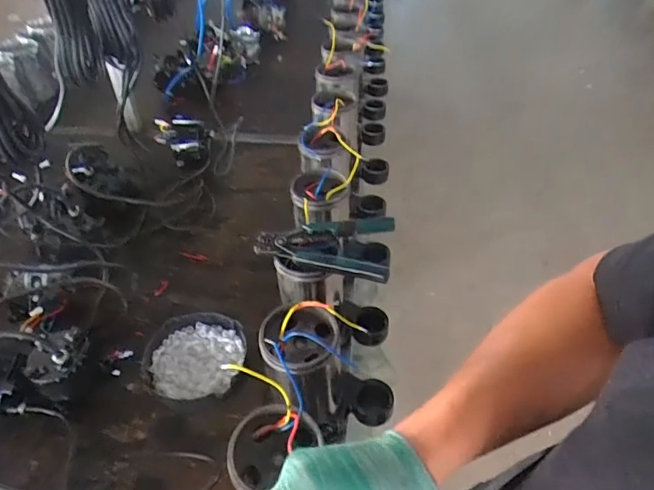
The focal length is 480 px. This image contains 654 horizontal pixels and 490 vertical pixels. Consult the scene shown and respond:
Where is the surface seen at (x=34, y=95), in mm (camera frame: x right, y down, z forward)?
(-746, -382, 1215)

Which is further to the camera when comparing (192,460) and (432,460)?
(192,460)

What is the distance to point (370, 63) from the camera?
1321 mm

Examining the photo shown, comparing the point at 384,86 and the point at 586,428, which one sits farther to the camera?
the point at 384,86

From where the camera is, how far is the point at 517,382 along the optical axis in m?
0.365

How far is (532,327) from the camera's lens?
1.262ft

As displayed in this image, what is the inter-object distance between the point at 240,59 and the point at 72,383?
1.045m

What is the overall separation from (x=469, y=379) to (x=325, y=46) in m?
0.905

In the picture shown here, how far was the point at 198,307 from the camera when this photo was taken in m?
0.813

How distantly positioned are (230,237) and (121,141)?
331 millimetres

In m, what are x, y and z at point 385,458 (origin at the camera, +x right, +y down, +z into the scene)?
(0.039, 0.145, 0.322)

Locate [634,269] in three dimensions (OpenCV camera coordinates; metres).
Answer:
(0.225, 0.018, 0.349)

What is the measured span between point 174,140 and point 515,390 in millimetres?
880

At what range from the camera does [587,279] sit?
0.399 meters

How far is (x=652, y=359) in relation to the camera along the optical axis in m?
0.239

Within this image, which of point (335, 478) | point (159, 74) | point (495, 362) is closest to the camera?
point (335, 478)

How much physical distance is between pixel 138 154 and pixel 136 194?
0.104 m

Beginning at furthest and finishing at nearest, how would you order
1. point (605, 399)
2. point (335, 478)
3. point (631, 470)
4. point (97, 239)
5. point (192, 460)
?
point (97, 239) > point (192, 460) > point (335, 478) > point (605, 399) > point (631, 470)

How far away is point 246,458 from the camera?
468 mm

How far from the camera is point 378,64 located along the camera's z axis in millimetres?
1380

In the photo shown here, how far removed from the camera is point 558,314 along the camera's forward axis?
384 mm

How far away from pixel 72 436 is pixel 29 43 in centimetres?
102.5

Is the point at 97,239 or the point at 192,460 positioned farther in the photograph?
the point at 97,239
